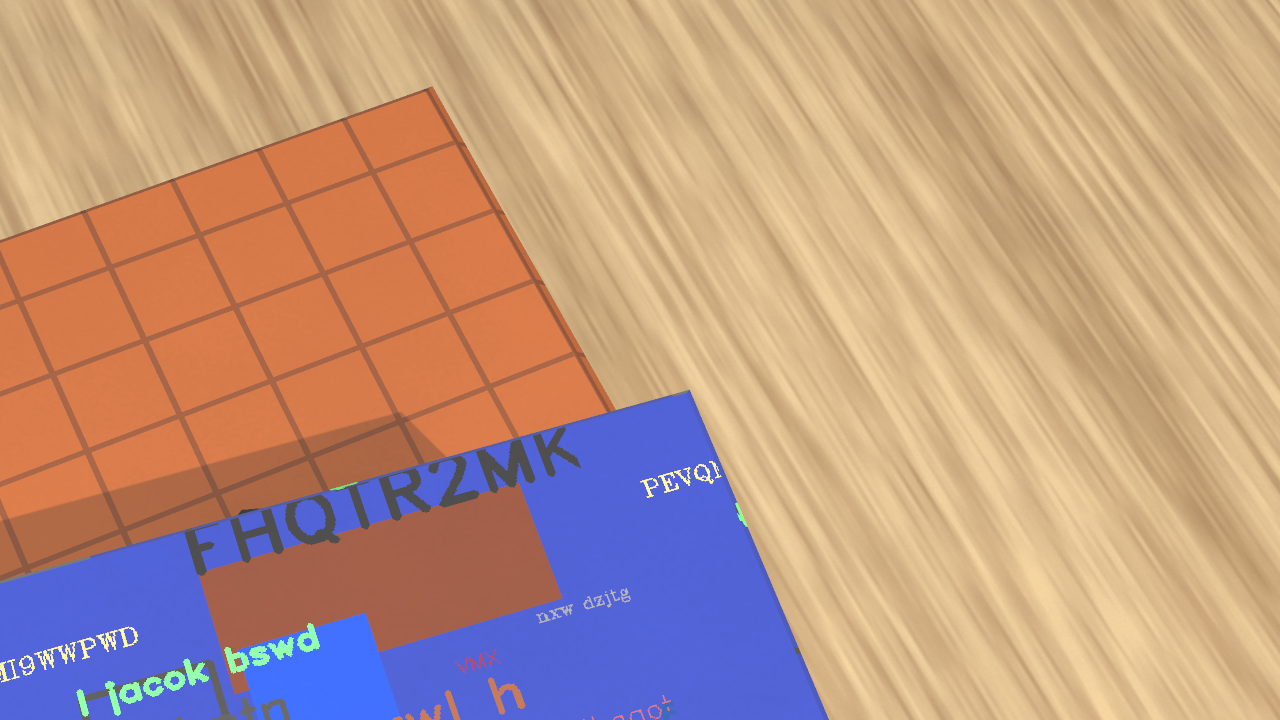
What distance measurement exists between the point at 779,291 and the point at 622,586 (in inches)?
35.95

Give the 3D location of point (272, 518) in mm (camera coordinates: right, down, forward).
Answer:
(-45, 19, 329)

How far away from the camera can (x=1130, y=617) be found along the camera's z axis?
1.16 meters

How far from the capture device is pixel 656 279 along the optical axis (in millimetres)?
1236

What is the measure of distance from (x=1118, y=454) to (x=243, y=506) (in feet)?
2.71

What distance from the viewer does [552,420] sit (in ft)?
1.42

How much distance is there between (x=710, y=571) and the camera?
32.9 cm

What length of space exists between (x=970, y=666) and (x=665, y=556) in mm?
829

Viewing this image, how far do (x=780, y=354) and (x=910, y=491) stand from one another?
88mm

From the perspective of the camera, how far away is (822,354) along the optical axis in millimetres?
1219

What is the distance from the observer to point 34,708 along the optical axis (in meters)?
0.31

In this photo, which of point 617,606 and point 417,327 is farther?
point 417,327

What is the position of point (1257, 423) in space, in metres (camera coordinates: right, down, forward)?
(0.276, 0.028, 1.212)

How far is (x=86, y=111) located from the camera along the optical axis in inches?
49.96

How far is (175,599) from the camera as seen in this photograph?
323mm

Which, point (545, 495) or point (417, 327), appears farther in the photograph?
point (417, 327)

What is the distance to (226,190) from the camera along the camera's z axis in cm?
45.2

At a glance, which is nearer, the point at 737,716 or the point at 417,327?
the point at 737,716

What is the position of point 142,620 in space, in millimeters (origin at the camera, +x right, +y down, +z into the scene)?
(-59, 31, 321)

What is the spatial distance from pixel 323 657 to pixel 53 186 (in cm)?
96.1

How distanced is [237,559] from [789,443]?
87.5 centimetres
